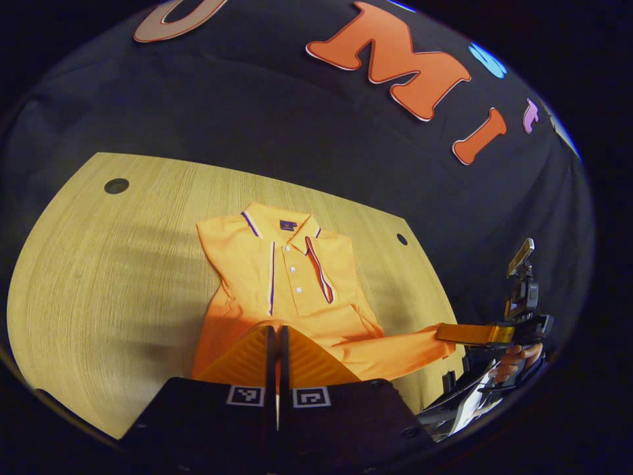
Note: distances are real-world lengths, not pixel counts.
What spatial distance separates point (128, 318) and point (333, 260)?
0.402m

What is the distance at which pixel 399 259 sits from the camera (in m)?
0.583

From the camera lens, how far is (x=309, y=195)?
1.877 ft

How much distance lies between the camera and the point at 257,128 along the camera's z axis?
0.394 m

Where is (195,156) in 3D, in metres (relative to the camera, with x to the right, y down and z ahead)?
(-0.290, -0.234, 0.425)

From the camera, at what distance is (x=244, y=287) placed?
309 millimetres

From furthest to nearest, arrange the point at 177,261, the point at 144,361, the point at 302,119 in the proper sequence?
the point at 302,119 → the point at 177,261 → the point at 144,361

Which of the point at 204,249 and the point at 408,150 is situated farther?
the point at 408,150

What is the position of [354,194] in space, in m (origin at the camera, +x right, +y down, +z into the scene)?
(0.121, -0.148, 0.638)

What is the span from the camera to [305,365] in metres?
0.093

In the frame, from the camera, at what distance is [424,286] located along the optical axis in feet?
1.831

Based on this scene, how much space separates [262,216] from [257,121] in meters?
0.240

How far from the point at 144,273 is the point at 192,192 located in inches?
8.88

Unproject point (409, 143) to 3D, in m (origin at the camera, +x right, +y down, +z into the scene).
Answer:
(0.249, -0.266, 0.452)

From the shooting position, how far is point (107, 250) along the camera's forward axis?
21.5 cm

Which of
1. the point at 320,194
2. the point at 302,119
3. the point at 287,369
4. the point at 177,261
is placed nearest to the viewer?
the point at 287,369

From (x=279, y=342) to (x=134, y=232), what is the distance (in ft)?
1.091

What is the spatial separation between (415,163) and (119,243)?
717 millimetres

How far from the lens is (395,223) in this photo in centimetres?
72.6

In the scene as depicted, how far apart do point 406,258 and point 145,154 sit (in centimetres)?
81.6

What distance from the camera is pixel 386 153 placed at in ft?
1.606

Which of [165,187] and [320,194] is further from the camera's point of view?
[320,194]
